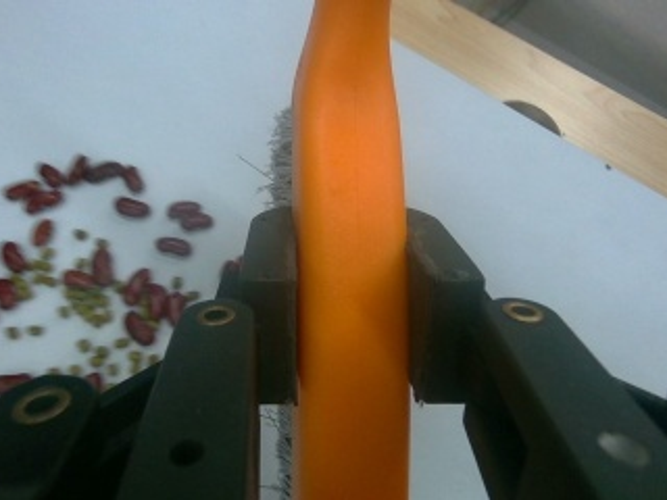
The point at (190, 23) and the wooden strip seen at (595, 115) differ in depth, and the closer of them is the point at (190, 23).
Of the point at (663, 311) and the point at (447, 436), the one with the larger depth is the point at (663, 311).
In this photo, of the point at (499, 144) and the point at (42, 332), the more distant one is the point at (499, 144).
Comparing how far the point at (603, 105) and the point at (647, 269) are from the camera, the farther is the point at (603, 105).
A string stretched from the wooden strip seen at (595, 115) to the point at (190, 23) would measure 28 cm.
Taking depth into account, the point at (42, 332) and the point at (663, 311) are 29 cm apart.
